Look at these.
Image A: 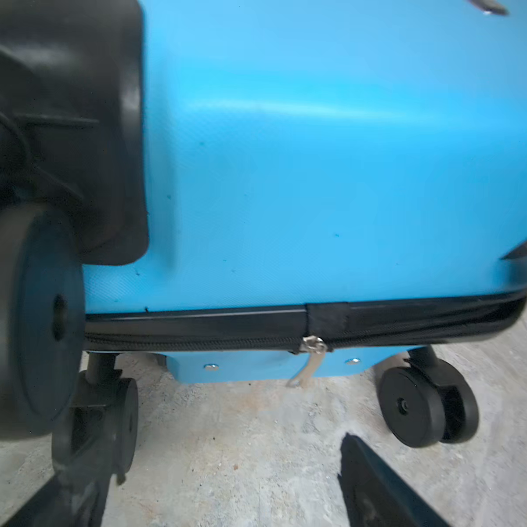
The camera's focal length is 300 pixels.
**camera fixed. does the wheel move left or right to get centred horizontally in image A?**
left

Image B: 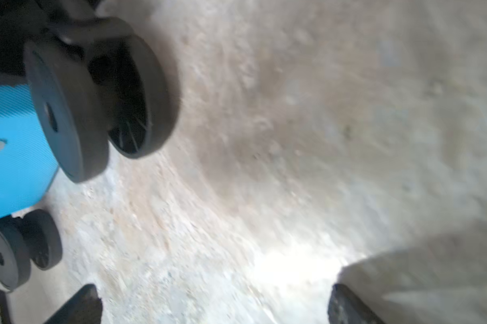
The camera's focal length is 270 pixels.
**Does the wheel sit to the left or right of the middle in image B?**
left

